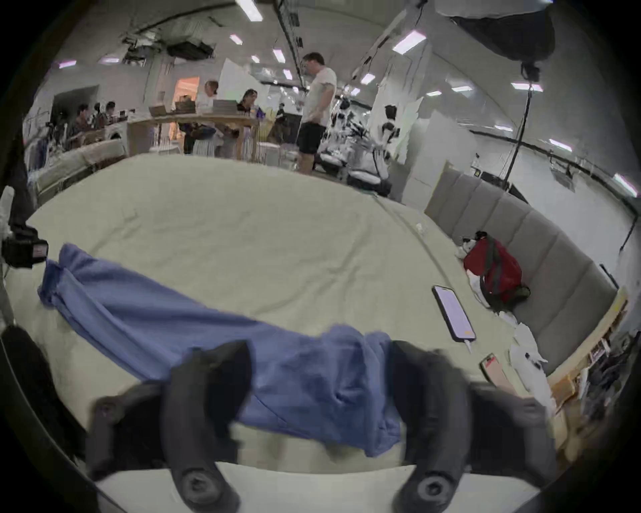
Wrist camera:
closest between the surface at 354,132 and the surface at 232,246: The surface at 232,246
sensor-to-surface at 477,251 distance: 0.55 m
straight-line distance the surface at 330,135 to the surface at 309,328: 3.81 m
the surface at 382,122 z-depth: 2.31 m
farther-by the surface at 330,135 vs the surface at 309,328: 2.93 m
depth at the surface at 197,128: 1.81 m
